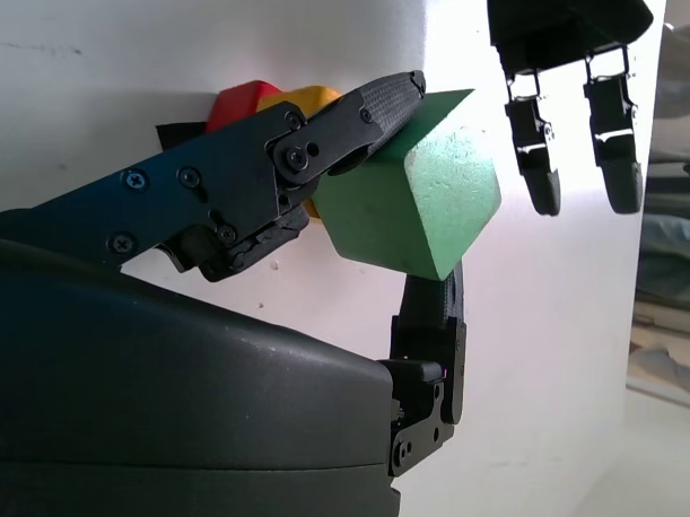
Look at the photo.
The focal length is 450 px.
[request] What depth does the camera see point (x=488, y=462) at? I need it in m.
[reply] About 0.449 m.
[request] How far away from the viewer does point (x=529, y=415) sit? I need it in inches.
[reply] Close to 19.1 in.
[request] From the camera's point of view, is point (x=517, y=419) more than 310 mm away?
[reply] yes
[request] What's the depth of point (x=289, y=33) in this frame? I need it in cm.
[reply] It's about 25.2 cm away.
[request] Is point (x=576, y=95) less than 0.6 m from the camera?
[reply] yes
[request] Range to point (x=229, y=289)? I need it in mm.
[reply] About 253 mm from the camera.
